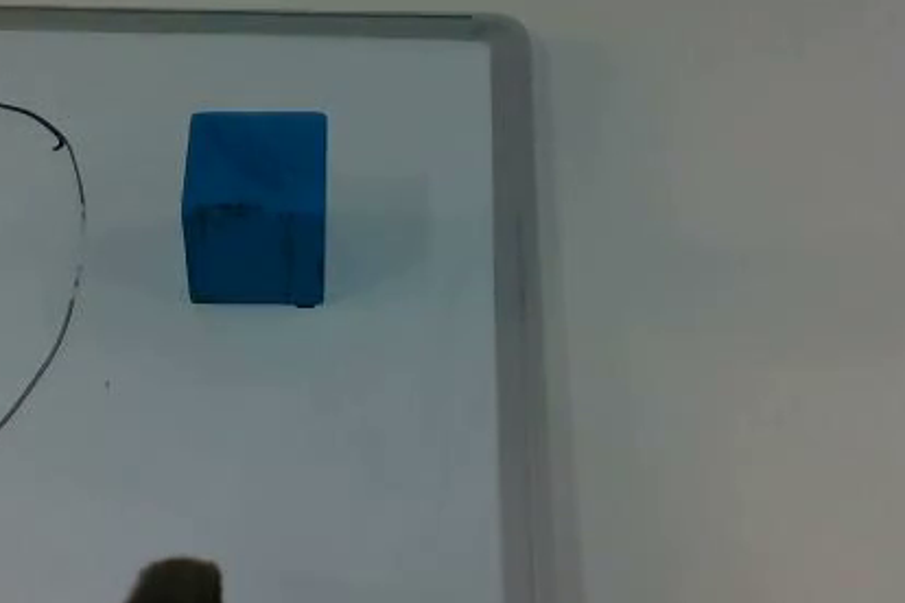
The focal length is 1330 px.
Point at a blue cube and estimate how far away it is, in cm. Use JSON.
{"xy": [254, 210], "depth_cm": 44.7}
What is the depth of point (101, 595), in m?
0.411
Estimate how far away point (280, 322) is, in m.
0.480
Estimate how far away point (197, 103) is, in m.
0.559
